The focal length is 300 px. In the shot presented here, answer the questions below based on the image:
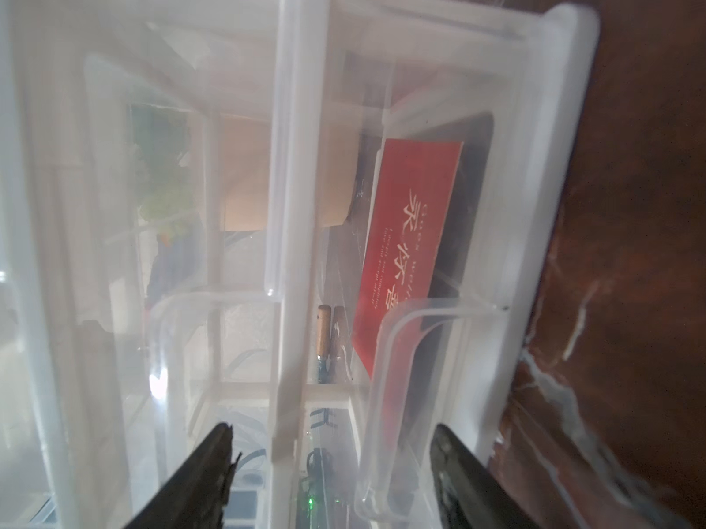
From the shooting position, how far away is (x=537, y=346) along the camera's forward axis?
0.298ft

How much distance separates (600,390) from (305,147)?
0.283 feet

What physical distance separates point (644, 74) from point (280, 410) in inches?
4.60

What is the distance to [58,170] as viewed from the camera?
0.249 feet

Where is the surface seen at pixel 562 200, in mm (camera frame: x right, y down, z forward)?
(56, -16, 86)

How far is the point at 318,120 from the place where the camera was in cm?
7.2

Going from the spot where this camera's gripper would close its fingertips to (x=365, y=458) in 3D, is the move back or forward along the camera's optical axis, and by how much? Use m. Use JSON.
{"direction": "forward", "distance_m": 0.022}

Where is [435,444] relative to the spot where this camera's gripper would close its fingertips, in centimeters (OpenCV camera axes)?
(3.2, -0.1, -0.3)

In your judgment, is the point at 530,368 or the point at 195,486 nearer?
the point at 195,486

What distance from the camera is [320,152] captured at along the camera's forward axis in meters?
0.074

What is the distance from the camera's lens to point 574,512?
0.251ft

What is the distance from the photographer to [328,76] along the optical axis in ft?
0.235

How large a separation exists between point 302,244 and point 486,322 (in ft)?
0.218

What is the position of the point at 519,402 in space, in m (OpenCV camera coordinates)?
(0.050, 0.040, 0.096)

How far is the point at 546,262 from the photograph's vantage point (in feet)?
0.294

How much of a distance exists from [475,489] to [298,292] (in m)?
0.060

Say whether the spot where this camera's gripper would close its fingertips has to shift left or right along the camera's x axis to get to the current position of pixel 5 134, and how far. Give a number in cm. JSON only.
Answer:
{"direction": "left", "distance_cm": 7.2}

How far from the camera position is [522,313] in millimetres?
93

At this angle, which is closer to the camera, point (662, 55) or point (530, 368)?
point (662, 55)

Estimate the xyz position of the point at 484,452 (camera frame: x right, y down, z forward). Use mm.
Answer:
(45, 60, 107)

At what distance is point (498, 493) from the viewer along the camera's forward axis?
0.069 meters

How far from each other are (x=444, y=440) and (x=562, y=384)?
34 millimetres

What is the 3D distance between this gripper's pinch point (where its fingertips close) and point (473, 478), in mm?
42

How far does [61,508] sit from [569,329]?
0.535 ft
